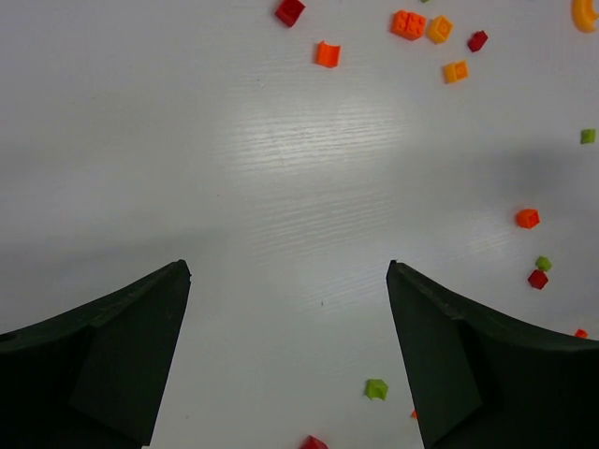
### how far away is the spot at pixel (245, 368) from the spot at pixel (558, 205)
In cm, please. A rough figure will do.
38 centimetres.

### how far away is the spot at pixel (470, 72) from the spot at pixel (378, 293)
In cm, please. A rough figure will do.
23 centimetres.

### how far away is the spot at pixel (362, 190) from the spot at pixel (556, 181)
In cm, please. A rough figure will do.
25 centimetres.

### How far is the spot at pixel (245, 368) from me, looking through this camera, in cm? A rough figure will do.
31 centimetres.

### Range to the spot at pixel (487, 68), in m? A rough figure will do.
0.35 metres.

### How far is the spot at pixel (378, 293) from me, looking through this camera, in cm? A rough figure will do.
35 centimetres.

